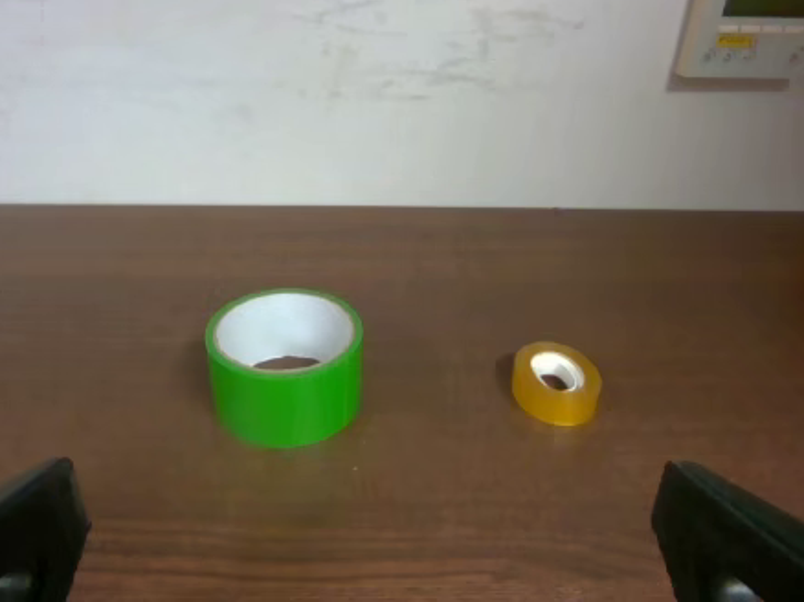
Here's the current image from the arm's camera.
What's the along-axis gap between the gripper tips and the green tape roll at (281, 408)? 7.3 inches
What's the along-axis gap between the gripper tips and the yellow tape roll at (558, 406)? 8.4 inches
From the jaws, how far left or right is the green tape roll at (281, 408)? 2.0 inches left
Is the target, the yellow tape roll at (558, 406), left or right of where the fingers are? right
